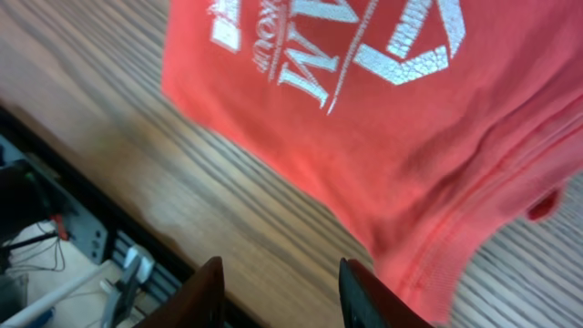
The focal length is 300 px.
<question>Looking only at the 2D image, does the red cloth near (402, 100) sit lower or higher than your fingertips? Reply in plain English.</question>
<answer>In the 2D image, the red cloth near (402, 100) appears higher than the fingertips.</answer>
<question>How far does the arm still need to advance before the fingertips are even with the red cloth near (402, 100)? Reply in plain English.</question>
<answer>Counting only the direction the gripper points, the red cloth near (402, 100) is ahead of the jaw tips by 8.2 centimeters.</answer>
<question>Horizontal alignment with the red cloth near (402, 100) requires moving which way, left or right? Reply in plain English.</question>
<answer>To grasp the red cloth near (402, 100), the jaws have to slide right.</answer>
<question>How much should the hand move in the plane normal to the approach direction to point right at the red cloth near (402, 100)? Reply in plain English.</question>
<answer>To line the gripper up with the red cloth near (402, 100) in its own frame, it should move 5.9 centimeters to the right and 3.7 centimeters up.</answer>
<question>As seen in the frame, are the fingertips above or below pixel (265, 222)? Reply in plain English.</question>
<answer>In the frame, the fingertips are below pixel (265, 222).</answer>
